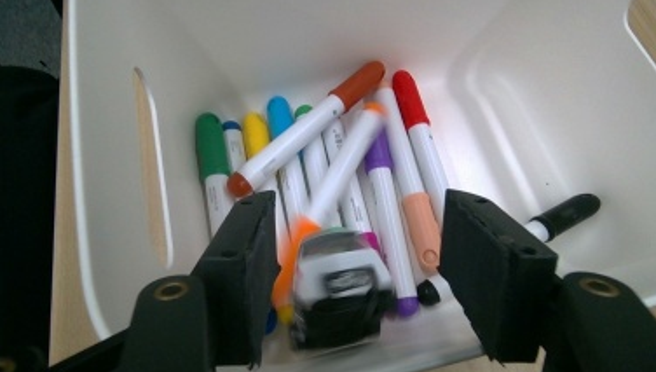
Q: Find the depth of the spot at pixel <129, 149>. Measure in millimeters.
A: ~123 millimeters
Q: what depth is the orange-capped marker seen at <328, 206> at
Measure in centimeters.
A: ~22.3 centimeters
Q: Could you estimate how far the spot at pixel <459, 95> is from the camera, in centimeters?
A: ~28.5 centimeters
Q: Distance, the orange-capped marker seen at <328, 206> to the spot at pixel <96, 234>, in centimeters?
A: ~14.5 centimeters
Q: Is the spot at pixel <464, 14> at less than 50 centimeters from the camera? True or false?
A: True
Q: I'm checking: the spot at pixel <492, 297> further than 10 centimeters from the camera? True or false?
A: False
